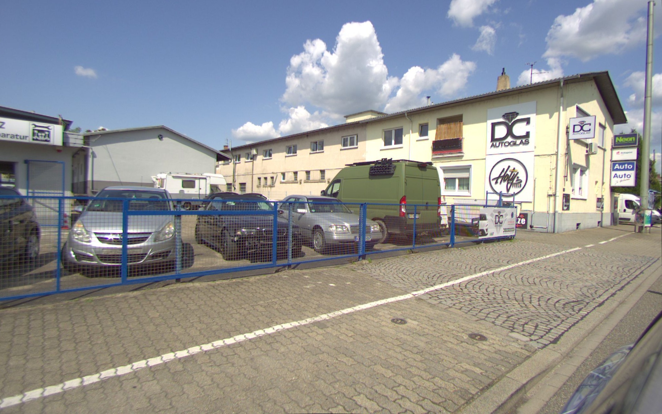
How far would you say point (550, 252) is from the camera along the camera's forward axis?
984cm

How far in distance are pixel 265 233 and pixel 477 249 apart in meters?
6.37

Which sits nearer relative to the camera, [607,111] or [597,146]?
[597,146]

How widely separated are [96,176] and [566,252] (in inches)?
1266

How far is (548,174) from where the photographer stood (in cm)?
1719

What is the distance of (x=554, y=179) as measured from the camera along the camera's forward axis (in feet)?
55.7

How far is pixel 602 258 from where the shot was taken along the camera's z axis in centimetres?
918

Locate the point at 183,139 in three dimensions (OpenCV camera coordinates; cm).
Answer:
(-1372, -587, 3282)

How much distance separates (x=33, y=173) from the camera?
11089mm

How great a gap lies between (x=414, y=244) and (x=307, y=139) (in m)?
23.3

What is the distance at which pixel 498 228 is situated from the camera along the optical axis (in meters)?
12.1

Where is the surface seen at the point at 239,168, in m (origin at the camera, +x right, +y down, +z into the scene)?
(-10.88, -4.19, 42.98)

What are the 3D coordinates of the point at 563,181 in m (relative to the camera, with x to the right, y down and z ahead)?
(11.57, -1.02, 16.70)

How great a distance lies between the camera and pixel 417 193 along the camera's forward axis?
34.5 ft

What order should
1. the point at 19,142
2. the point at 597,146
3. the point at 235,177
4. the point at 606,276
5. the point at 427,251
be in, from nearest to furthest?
the point at 606,276, the point at 427,251, the point at 19,142, the point at 597,146, the point at 235,177

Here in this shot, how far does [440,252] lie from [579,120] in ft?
41.1

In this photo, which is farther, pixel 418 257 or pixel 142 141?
pixel 142 141

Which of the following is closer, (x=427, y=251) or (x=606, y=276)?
(x=606, y=276)

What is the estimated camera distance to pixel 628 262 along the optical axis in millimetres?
8862

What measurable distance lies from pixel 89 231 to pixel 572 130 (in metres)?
19.6

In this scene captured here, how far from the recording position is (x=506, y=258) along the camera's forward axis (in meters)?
8.53

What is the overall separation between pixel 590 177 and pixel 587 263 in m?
14.4

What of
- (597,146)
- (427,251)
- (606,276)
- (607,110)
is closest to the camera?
(606,276)
